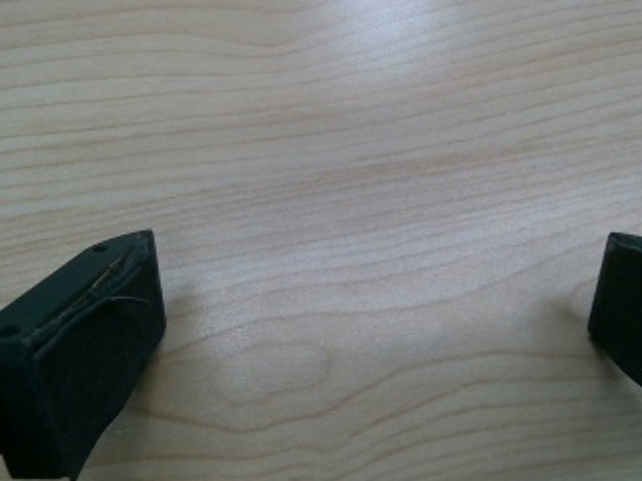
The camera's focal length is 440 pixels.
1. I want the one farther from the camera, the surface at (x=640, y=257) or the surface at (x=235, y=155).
surface at (x=235, y=155)
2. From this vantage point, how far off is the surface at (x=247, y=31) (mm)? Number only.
135
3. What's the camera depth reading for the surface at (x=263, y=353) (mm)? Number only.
95
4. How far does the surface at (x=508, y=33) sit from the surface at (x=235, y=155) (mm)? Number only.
92
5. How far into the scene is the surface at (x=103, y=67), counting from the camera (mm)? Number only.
130
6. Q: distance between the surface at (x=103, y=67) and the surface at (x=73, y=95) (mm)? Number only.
12
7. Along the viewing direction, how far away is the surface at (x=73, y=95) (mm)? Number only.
126
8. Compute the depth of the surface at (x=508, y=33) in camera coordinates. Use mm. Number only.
132
